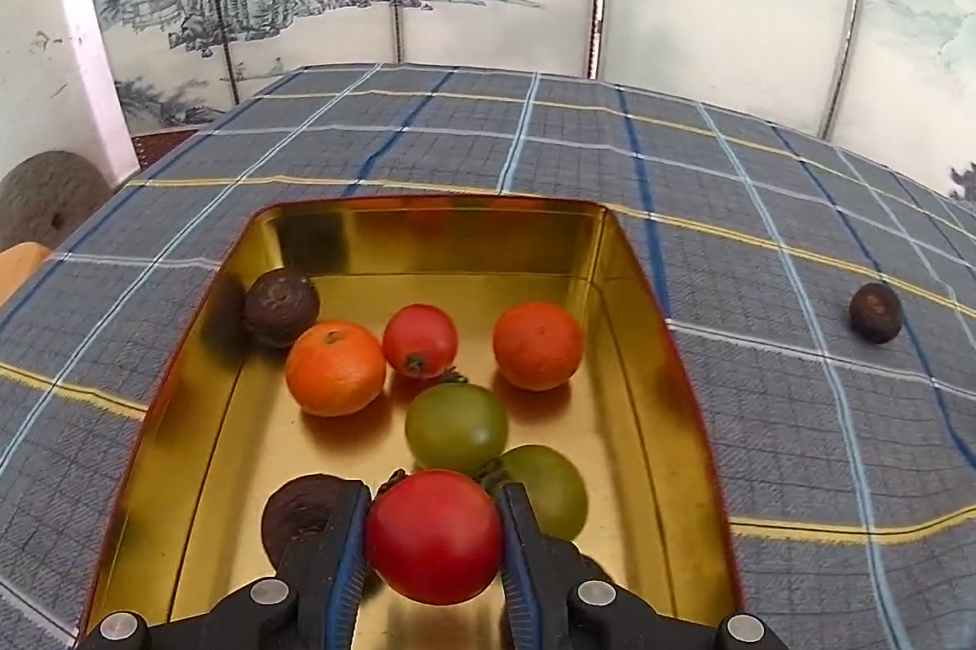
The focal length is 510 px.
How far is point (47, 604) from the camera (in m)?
0.145
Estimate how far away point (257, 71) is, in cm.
114.9
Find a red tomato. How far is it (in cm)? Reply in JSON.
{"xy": [434, 536], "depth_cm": 9.9}
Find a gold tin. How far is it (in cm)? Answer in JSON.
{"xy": [641, 297], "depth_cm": 19.1}
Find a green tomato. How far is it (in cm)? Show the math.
Position in the image: (456, 427)
Edge pixels: (404, 418), (507, 437)
Apparent span = √((507 - 404)² + (437 - 418)²) = 105 px
Actual span ≈ 3.6 cm
Depth = focal length × actual span / apparent span = 510 × 3.6 / 105 = 17.5 cm
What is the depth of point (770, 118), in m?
0.730
